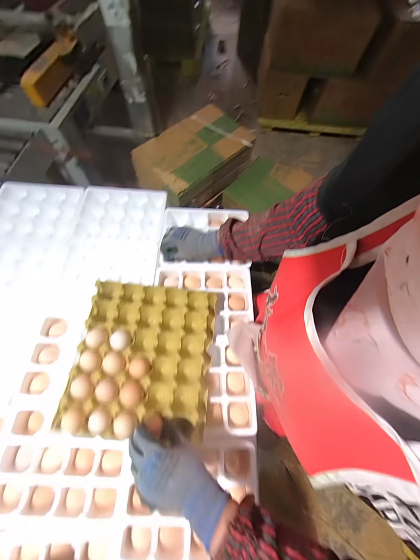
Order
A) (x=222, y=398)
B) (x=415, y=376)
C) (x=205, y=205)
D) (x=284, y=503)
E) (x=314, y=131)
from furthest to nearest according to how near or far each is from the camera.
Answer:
(x=314, y=131) > (x=284, y=503) > (x=205, y=205) > (x=222, y=398) > (x=415, y=376)

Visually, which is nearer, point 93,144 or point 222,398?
point 222,398

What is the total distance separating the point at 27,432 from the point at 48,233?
48.1cm

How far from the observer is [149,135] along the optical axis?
937 millimetres

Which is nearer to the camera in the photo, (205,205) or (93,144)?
(205,205)

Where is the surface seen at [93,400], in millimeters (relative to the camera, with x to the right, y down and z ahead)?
(-224, 231, 428)

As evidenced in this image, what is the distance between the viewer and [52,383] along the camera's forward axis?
1.582 ft

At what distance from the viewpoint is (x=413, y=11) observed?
4.825 feet

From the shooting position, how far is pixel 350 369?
0.161 metres

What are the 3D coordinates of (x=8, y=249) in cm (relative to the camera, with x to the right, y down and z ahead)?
(-54.4, -8.2, 60.3)

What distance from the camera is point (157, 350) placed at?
473 mm

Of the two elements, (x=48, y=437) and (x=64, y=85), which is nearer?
(x=48, y=437)

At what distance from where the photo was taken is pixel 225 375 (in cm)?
48.7

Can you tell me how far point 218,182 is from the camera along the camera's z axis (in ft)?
3.158

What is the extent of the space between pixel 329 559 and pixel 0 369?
25.46 inches

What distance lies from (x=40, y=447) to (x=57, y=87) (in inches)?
57.46

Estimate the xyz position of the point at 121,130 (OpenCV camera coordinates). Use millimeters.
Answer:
(-642, -1088, 1623)

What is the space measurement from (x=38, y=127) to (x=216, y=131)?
780 millimetres

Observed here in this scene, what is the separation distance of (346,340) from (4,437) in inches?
24.60

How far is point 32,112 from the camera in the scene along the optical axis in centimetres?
97.7

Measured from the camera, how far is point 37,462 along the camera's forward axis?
426mm

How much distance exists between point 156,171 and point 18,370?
74.2 cm

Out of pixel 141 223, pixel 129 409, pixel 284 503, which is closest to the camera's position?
pixel 129 409
